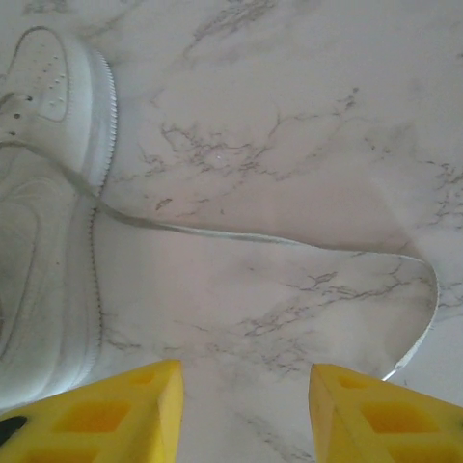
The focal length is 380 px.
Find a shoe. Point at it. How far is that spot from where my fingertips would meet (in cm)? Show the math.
Where the fingertips would meet: pixel (247, 381), depth ~ 9.3 cm
Shoe: pixel (12, 217), depth ~ 22.8 cm
Ahead = object depth - fingertip depth = 22.8 - 9.3 = 13.5 cm
Right of the fingertips ~ -14.2 cm
Down from the fingertips ~ -4.6 cm
Straight-line distance = sqrt(ahead**2 + right**2 + down**2) = sqrt(13.5**2 + (-14.2)**2 + (-4.6)**2) = 20.1 cm
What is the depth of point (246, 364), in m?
0.249
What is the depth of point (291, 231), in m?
0.252
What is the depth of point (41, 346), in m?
0.238
